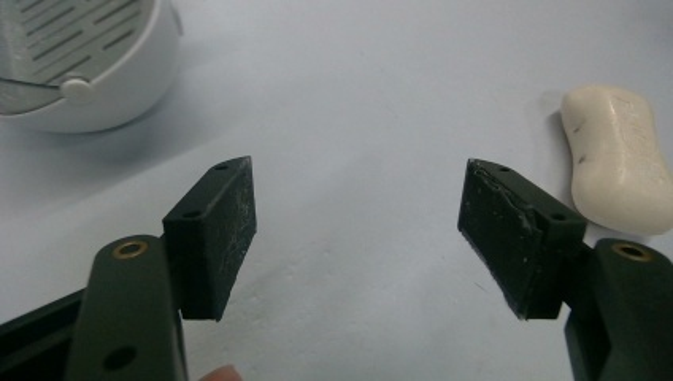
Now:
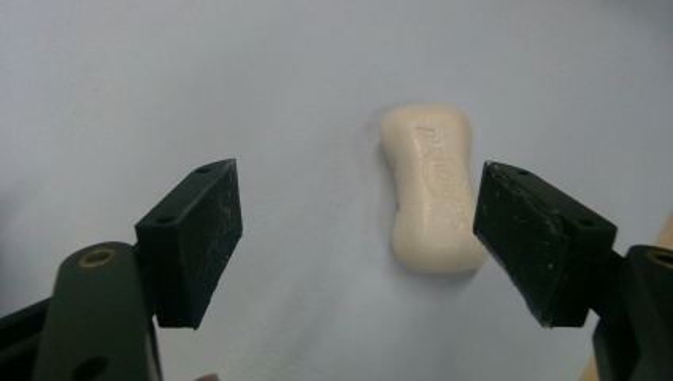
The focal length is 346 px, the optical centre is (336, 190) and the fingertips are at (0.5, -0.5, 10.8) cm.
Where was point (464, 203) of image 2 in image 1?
[660, 164]
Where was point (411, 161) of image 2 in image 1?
[607, 120]
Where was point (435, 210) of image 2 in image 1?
[634, 164]
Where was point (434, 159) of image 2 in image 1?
[630, 124]
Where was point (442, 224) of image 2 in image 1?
[642, 177]
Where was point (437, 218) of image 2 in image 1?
[636, 171]
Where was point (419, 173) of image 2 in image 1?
[616, 131]
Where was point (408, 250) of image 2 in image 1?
[598, 196]
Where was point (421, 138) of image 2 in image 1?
[617, 105]
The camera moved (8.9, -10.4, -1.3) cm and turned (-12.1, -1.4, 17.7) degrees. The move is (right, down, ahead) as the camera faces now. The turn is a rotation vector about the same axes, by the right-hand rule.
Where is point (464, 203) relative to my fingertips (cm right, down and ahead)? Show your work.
Same point in image 1: (660, 164)
Lens distortion: small
Corrected for the turn = (660, 164) rotated by (12.1, 1.4, -17.7) degrees = (663, -23)
Disparity in y = -23 − 203 = -226 px
Pixels from centre = -23 − 190 = -213 px
Depth = (focal length × move down − pixels from centre × move ahead) / disparity = (346 × (-10.4) − (-213) × (-1.3)) / (-226) = (-3598.4 − 276.9) / (-226) = -3875.3 / (-226) = 17.1 cm
Right of the camera = (x − centre x) × depth / focal length = (464 − 336) × 17.1 / 346 = 6.3 cm
Down from the camera = (y − centre y) × depth / focal length = (203 − 190) × 17.1 / 346 = 0.6 cm
Offset = (right, down, depth) − fingertips = (6.3, 0.6, 17.1) − (0.5, -0.5, 10.8) = (5.8, 1.1, 6.3) cm
Would closing now pinch that exact spot? no
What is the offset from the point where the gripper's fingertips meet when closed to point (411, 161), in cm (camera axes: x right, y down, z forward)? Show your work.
Same point in image 1: (607, 120)
Lens distortion: small
Corrected for the turn = (607, 120) rotated by (12.1, 1.4, -17.7) degrees = (598, -55)
Disparity in y = -55 − 161 = -216 px
Pixels from centre = -55 − 190 = -245 px
Depth = (focal length × move down − pixels from centre × move ahead) / disparity = (346 × (-10.4) − (-245) × (-1.3)) / (-216) = (-3598.4 − 318.5) / (-216) = -3916.9 / (-216) = 18.1 cm
Right of the camera = (x − centre x) × depth / focal length = (411 − 336) × 18.1 / 346 = 3.9 cm
Down from the camera = (y − centre y) × depth / focal length = (161 − 190) × 18.1 / 346 = -1.5 cm
Offset = (right, down, depth) − fingertips = (3.9, -1.5, 18.1) − (0.5, -0.5, 10.8) = (3.4, -1.0, 7.3) cm
Would closing now pinch that exact spot? no
